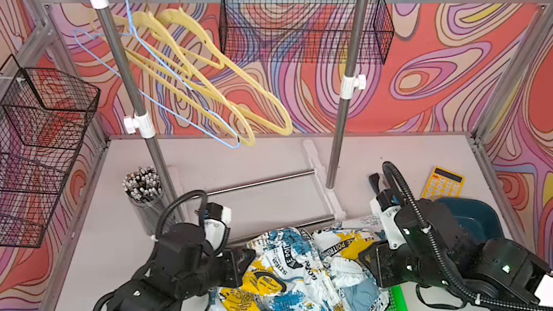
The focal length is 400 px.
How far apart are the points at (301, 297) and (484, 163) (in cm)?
79.6
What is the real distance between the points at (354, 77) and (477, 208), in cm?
49.6
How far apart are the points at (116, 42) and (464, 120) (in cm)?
105.6
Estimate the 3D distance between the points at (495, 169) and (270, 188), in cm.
69.5
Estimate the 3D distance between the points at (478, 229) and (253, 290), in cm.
62.5
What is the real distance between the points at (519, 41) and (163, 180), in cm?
95.9
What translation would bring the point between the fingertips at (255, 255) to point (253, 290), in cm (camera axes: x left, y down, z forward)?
0.2, 5.8, -3.4
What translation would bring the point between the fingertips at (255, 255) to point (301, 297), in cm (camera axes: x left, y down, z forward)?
-8.8, 7.8, -1.5
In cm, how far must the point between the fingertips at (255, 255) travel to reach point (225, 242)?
13.8
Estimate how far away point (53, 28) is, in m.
0.95
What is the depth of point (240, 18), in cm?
98.6
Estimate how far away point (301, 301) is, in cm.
76.3
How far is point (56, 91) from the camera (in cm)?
97.7
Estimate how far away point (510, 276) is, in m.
0.46
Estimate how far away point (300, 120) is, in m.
1.23
